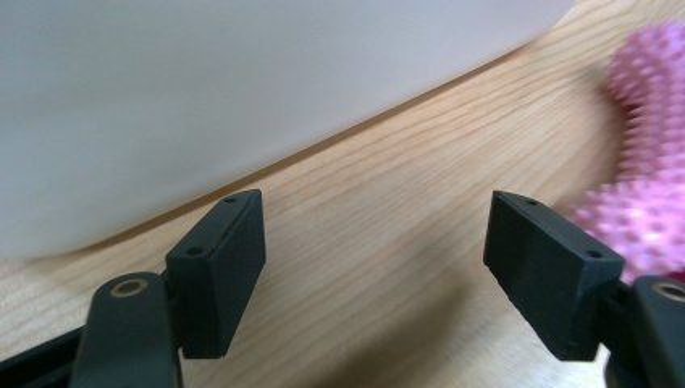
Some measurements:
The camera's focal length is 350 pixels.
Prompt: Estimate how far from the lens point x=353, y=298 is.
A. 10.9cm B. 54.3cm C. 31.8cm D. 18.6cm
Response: A.

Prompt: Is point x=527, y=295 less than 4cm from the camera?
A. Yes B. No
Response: B.

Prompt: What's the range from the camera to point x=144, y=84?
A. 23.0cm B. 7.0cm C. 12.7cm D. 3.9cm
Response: B.

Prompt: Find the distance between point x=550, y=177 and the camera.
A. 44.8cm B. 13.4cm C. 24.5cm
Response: B.

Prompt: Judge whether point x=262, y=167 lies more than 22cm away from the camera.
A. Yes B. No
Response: B.

